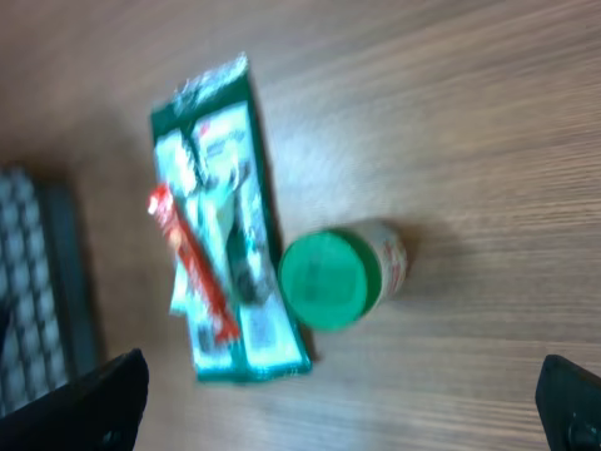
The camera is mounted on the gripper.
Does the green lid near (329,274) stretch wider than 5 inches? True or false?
False.
